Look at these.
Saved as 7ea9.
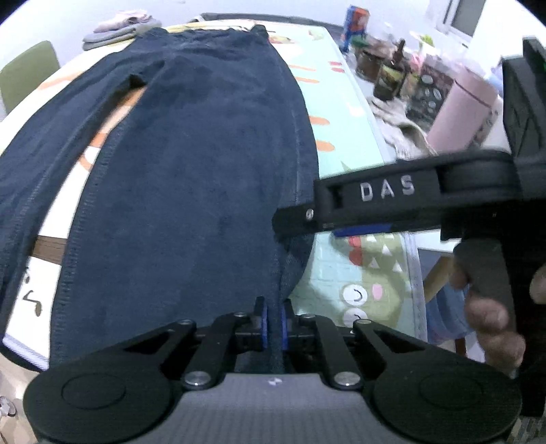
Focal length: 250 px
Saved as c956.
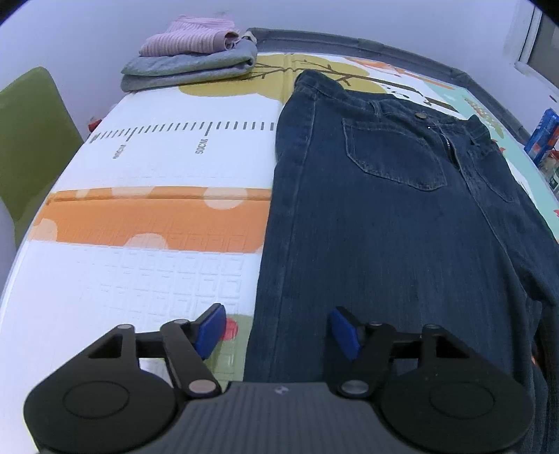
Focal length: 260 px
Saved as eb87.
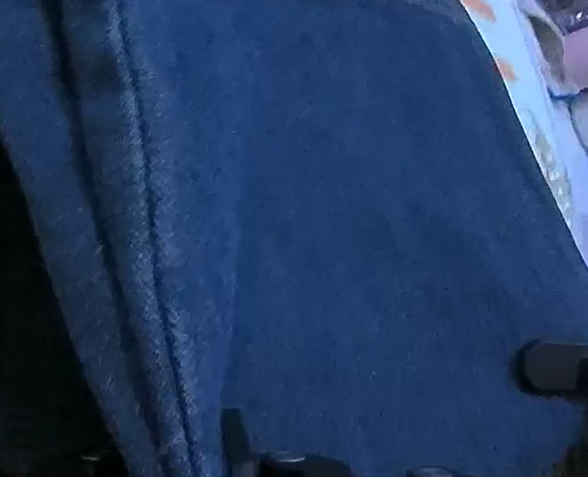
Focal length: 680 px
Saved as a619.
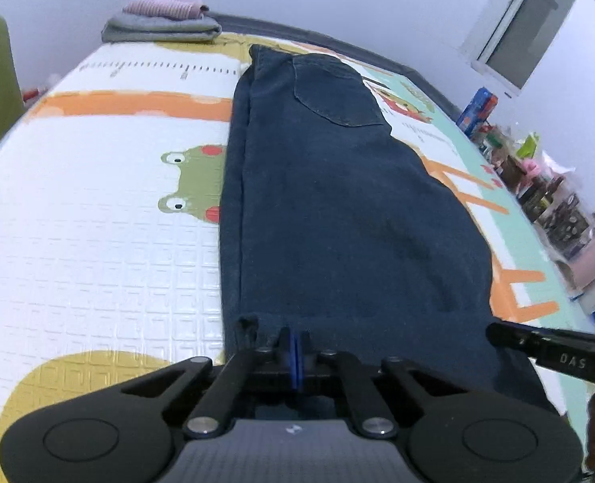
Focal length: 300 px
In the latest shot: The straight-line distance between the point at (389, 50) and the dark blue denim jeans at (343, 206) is 2088 millimeters.
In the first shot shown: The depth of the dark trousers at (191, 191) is 232 millimeters.
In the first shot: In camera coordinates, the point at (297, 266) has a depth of 205 millimeters.
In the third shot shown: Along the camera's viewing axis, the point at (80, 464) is 99 millimeters out.
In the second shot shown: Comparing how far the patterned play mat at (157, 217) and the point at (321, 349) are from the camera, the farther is the patterned play mat at (157, 217).
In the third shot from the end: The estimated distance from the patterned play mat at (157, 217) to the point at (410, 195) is 234 millimeters.
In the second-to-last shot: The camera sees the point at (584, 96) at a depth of 750 millimeters.
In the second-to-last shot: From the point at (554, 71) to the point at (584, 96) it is 61 millimeters.
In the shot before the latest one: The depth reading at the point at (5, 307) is 150 millimeters.
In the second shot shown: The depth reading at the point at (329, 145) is 256 millimeters.
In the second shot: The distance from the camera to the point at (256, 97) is 343 millimeters.
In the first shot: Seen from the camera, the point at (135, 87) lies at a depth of 317 millimeters.
